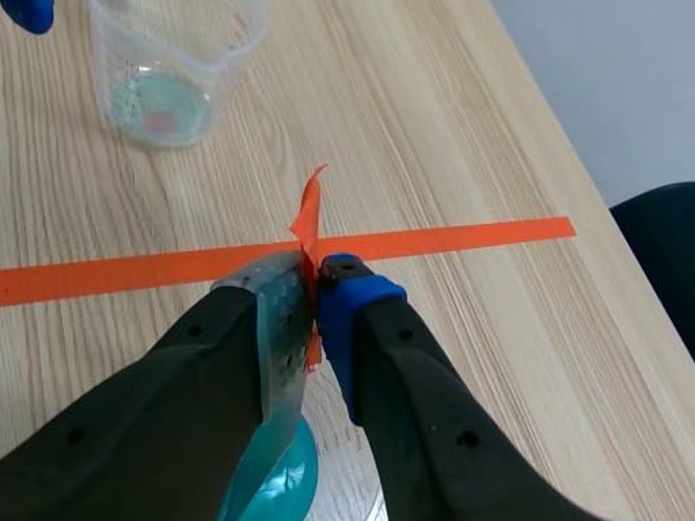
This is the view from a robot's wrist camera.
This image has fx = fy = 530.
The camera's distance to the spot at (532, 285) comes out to 401 mm.
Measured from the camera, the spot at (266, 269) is 117 mm away.
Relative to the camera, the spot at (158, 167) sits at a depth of 325 mm.
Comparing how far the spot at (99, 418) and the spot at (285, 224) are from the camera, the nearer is the spot at (99, 418).
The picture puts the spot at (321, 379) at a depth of 298 mm.
